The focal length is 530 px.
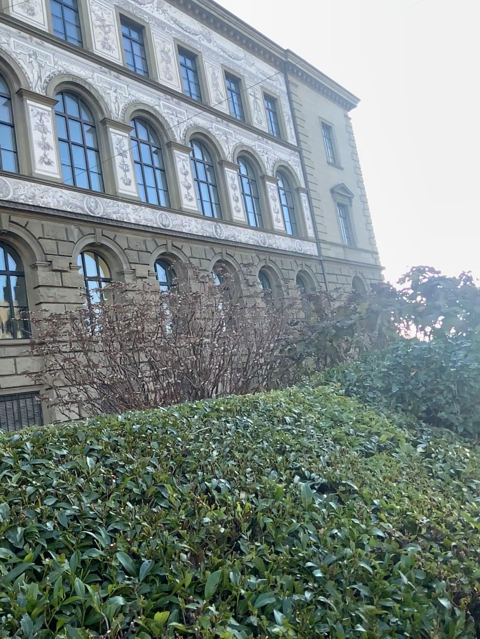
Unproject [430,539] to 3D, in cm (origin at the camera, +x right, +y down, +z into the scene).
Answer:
(68, 81, 189)

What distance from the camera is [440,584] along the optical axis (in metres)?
1.62

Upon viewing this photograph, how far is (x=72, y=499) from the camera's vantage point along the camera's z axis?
5.22 feet

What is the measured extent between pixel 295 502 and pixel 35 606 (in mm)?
961

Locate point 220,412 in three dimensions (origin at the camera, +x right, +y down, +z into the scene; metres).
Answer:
(-0.10, 0.52, 2.77)

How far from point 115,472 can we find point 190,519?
0.35 meters

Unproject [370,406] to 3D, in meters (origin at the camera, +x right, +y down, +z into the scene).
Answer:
(0.84, 0.60, 3.40)

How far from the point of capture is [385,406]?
3475 millimetres

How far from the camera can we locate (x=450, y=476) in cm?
254

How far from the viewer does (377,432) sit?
9.52 ft

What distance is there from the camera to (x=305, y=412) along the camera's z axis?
2.94m

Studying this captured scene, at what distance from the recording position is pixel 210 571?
1431mm

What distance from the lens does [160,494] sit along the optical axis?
1765 mm

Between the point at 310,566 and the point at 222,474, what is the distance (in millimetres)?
539

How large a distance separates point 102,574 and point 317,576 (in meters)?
0.60

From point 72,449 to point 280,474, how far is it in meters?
0.80

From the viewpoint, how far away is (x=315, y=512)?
6.08 feet
